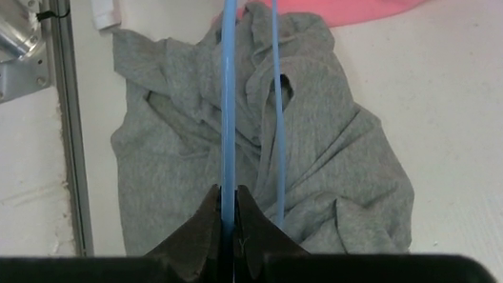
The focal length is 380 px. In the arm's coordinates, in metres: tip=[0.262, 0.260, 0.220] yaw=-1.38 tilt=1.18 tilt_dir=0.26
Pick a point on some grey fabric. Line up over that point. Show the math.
Grey fabric: at (348, 186)
Going straight down, the gripper lands at: (270, 236)
Gap right in the picture ~ 0.071 m
Gap up in the picture ~ 0.035 m
Picture right, in the arm's axes = (cos(yaw), sin(yaw)) = (cos(-1.38), sin(-1.38)) = (0.190, -0.982)
Picture up, in the arm's axes = (-sin(yaw), cos(yaw)) = (0.982, 0.190)
Move = gap right * picture right + gap up * picture up = 0.071 * (0.190, -0.982) + 0.035 * (0.982, 0.190) = (0.048, -0.063) m
Target = tip + move = (0.262, 0.260) + (0.048, -0.063) = (0.310, 0.197) m
Length of the move = sqrt(0.048**2 + (-0.063)**2) = 0.079 m
Lined up before the move (within 0.02 m)? 0.079 >= 0.02, so no
